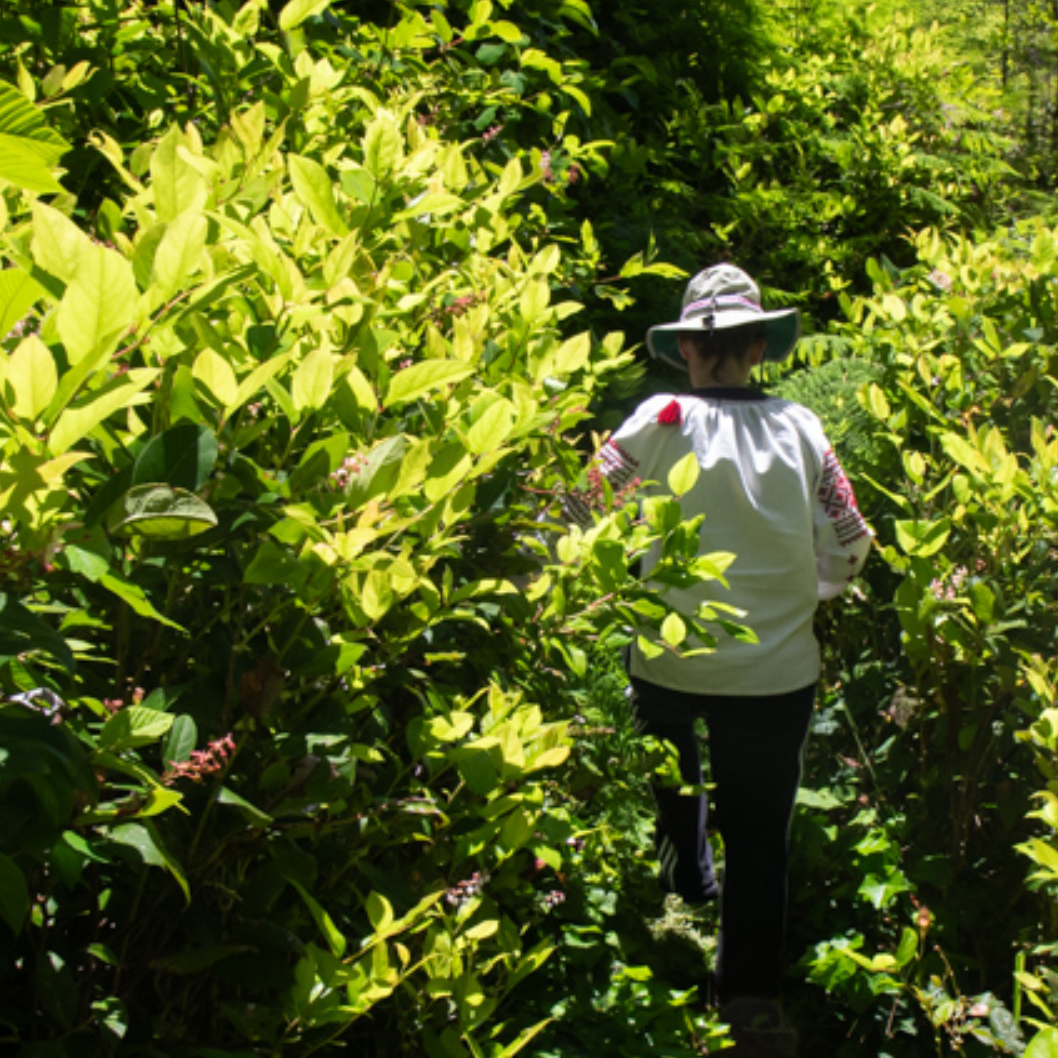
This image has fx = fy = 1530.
The estimate for the length of the wide-brim hat is 1.1 ft.
In real life, the woman walking is about 5.4 ft long.
The breadth of the woman walking is about 1.6 ft.
Width-wise, the white long-sleeve jacket comes in at 1.8 ft.
Measured from the camera, the white long-sleeve jacket is 10.6 ft away.
